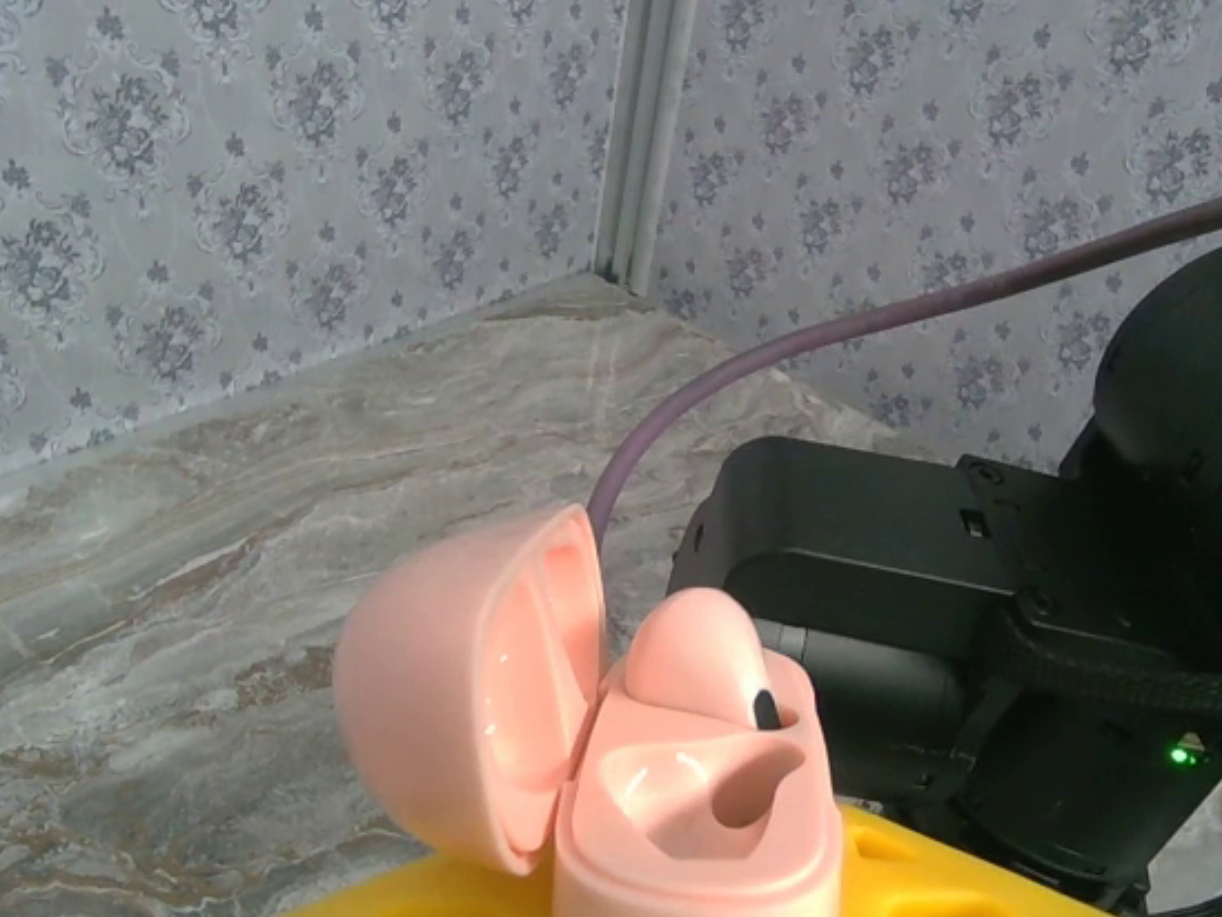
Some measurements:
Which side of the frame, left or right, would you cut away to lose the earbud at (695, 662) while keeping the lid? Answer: Right
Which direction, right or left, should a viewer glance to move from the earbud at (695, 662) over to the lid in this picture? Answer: Left
